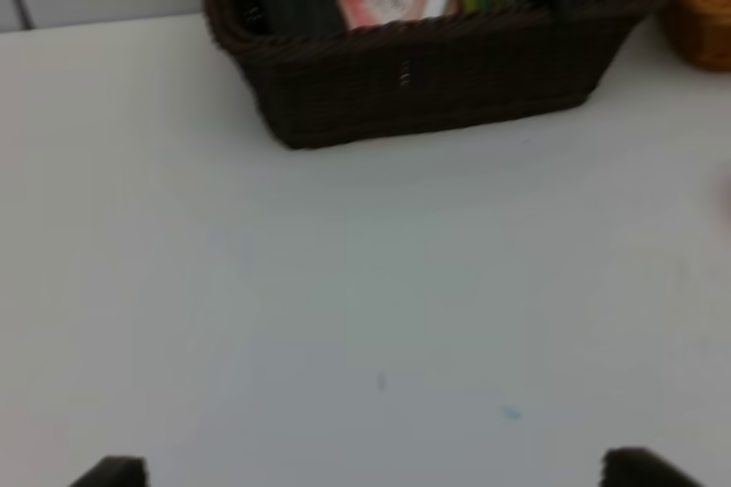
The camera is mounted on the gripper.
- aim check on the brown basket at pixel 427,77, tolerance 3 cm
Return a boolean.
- false
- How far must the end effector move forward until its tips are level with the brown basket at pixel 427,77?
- 38.0 cm along the approach axis.
